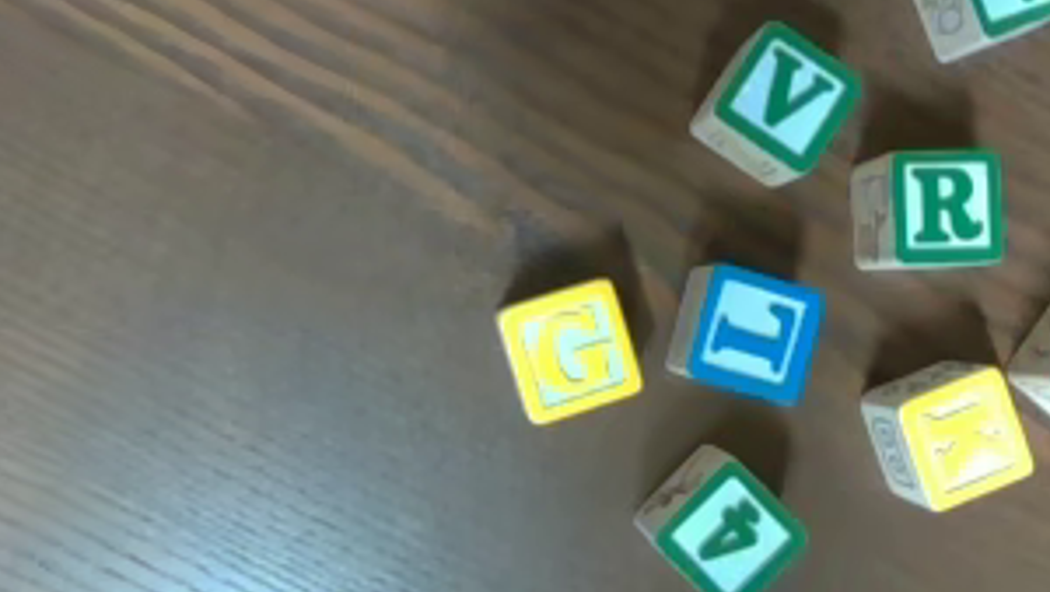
the yellow cube seen at (561, 331) width	3.1 centimeters
the blue-edged block seen at (750, 317) width	3.5 centimeters
